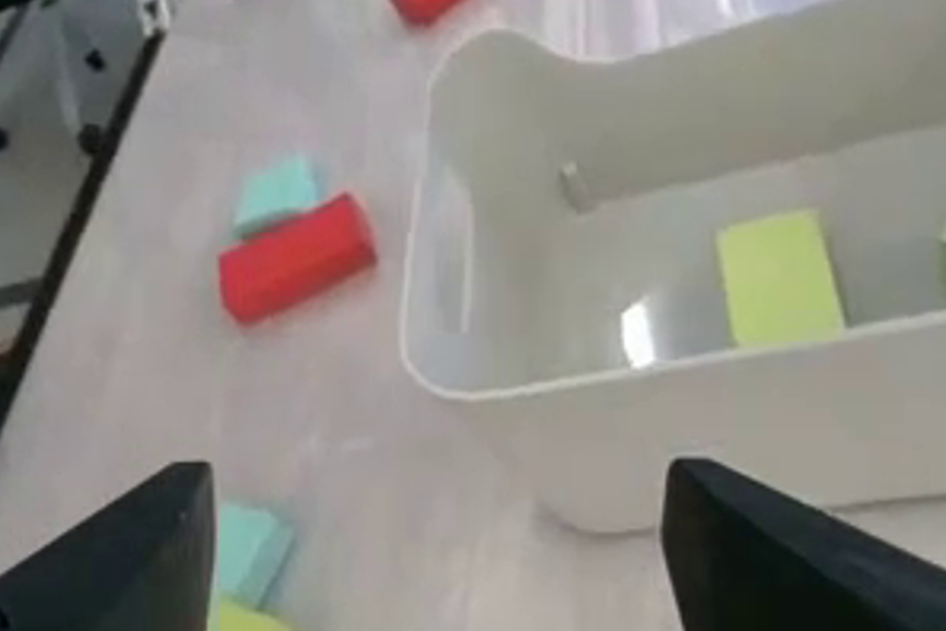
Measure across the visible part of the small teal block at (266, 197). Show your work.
True size ≈ 3.6 cm
Edge pixels: (237, 211), (316, 176)
Size in the image = √((316 - 237)² + (211 - 176)²) = 86 px
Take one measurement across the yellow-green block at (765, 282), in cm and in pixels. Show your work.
True size ≈ 2.7 cm
Edge pixels: (724, 291), (830, 270)
Size in the image = √((830 - 724)² + (291 - 270)²) = 108 px
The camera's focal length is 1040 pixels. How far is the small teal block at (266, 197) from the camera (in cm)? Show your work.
Distance from the camera = focal length × true size / size in the image = 1040 × 3.6 / 86 = 43.5 cm
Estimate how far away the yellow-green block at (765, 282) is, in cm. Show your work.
Distance from the camera = focal length × true size / size in the image = 1040 × 2.7 / 108 = 26.0 cm
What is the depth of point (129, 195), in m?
0.507
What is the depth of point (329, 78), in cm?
49.2
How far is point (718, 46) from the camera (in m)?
0.303
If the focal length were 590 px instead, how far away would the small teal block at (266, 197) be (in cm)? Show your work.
Distance from the camera = focal length × true size / size in the image = 590 × 3.6 / 86 = 24.7 cm
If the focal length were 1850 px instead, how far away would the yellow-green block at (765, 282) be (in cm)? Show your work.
Distance from the camera = focal length × true size / size in the image = 1850 × 2.7 / 108 = 46.2 cm
